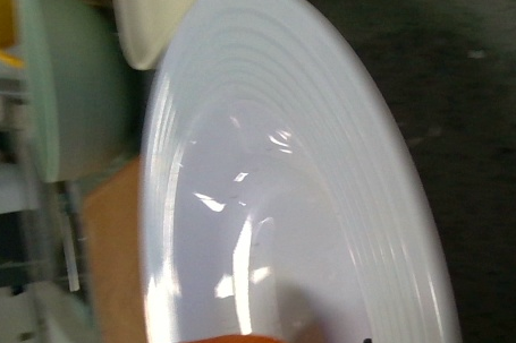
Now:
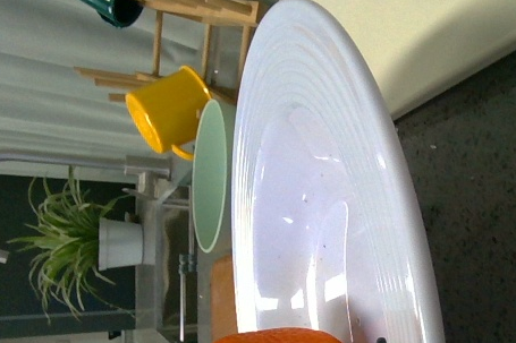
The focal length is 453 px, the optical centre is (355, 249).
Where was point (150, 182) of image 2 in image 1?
[8, 110]
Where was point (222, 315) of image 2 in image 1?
[101, 256]
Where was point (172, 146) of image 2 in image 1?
out of view
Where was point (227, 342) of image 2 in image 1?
moved
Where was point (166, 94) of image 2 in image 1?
out of view
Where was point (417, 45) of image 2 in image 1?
out of view
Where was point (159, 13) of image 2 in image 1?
out of view
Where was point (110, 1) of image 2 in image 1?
out of view
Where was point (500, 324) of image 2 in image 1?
hidden
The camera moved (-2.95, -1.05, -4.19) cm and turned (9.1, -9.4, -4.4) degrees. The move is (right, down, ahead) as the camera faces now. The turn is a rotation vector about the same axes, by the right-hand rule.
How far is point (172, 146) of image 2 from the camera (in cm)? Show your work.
Match in image 1: out of view, so can't triangulate
Estimated depth ≈ 47.3 cm
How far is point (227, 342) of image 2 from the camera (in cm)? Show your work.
Match in image 1: it moved, so can't triangulate
Estimated depth ≈ 15.1 cm
